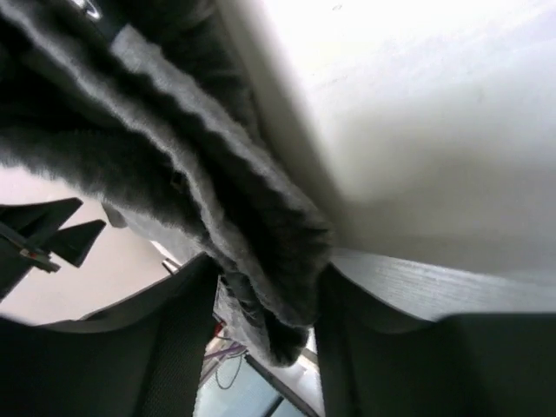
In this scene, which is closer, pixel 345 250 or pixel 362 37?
pixel 362 37

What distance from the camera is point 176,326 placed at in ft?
0.29

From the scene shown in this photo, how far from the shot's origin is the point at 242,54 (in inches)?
3.49

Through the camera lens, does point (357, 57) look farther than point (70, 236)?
No

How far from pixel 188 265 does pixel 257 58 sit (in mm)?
71

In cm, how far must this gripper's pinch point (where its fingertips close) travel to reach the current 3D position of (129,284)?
83.6

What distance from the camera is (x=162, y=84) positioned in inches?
3.58

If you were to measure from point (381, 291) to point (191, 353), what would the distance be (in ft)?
0.23

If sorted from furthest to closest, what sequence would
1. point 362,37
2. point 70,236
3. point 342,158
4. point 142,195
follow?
point 70,236 → point 142,195 → point 342,158 → point 362,37

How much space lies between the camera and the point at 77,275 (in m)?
0.82

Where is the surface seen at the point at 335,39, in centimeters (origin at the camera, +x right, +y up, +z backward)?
(1.1, 3.3, -6.5)

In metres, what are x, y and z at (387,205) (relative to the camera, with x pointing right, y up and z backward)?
(0.028, 0.002, -0.089)

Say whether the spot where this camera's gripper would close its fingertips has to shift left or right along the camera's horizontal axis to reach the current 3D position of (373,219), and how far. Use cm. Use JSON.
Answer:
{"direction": "right", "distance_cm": 3.4}

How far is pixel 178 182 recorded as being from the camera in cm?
11.5

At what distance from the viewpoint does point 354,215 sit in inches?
4.06

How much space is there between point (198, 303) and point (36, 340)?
71 mm

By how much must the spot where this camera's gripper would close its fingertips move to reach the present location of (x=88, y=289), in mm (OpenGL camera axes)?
(-461, -170, -679)

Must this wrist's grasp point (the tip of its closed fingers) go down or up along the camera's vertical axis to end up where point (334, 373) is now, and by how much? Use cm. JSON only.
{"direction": "down", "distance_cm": 2.5}

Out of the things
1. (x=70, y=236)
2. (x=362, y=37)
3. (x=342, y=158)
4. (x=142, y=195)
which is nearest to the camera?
(x=362, y=37)

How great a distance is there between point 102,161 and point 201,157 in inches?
1.34

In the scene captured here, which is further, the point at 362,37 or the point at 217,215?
the point at 217,215

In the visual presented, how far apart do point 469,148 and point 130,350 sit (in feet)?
0.23

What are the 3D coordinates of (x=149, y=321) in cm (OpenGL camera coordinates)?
(-2.7, -2.3, -7.1)

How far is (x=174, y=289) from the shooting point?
9.5cm

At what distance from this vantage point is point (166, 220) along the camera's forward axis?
11.6cm

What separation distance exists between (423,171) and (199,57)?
6.5cm

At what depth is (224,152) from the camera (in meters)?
0.10
